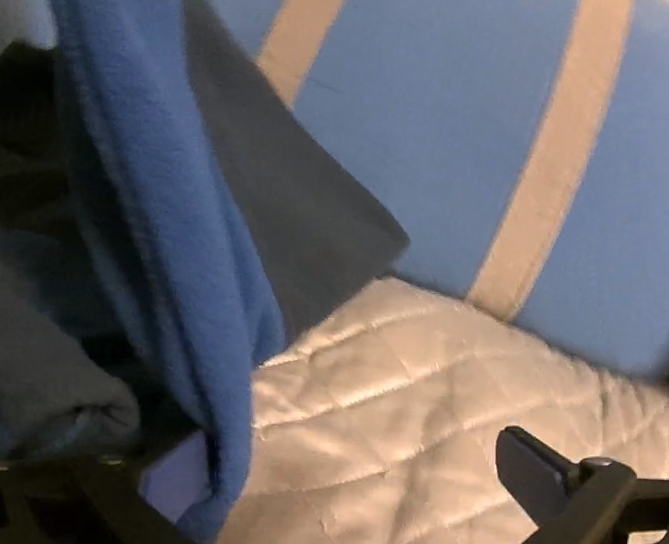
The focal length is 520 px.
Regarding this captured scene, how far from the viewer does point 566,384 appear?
0.341 metres

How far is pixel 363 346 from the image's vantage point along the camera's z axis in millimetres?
302

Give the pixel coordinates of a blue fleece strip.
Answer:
(137, 134)

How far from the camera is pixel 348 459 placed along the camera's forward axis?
0.230 m

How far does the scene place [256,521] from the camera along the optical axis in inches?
7.29

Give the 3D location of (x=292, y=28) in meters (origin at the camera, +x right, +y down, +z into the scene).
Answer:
(-0.034, -0.191, 0.376)

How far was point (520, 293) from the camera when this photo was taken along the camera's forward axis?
377 mm

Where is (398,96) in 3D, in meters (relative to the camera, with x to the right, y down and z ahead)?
(0.046, -0.130, 0.368)

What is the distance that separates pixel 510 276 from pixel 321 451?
0.216 meters

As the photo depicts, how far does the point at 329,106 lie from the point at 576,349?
270 mm

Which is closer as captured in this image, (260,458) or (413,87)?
(260,458)

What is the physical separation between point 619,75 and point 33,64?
0.470 meters

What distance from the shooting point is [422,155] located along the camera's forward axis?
37.1 cm

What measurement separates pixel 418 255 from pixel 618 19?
0.258 meters

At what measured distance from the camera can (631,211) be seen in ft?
1.136

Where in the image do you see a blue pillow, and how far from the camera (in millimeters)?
[467,99], 359 millimeters

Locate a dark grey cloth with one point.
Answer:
(291, 184)

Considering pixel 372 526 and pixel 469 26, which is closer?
pixel 372 526

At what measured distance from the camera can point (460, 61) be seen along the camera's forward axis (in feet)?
1.172
